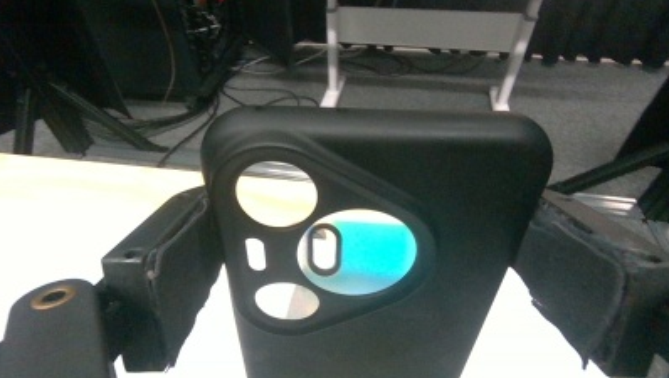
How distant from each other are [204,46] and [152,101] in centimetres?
33.7

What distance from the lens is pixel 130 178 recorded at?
45.3 centimetres

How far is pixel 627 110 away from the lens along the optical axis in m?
1.614

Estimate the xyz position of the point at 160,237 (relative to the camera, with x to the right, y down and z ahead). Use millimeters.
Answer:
(-34, 10, 71)

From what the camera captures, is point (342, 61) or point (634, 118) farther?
point (342, 61)

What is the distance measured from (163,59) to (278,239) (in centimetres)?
151.4

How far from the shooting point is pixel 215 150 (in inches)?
3.04

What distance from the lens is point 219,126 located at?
0.077 metres

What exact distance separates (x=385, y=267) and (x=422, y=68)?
1.963 meters

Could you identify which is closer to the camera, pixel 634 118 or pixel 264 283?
pixel 264 283

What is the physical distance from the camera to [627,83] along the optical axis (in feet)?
5.774

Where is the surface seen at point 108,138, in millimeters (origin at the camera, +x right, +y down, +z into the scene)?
(-950, -212, 1510)

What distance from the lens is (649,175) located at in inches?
52.33

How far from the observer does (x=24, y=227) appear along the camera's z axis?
374 millimetres

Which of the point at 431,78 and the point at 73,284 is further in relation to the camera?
the point at 431,78

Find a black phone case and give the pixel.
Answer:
[377, 194]

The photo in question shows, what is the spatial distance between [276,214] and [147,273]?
1.124 feet

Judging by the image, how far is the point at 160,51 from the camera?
1343mm
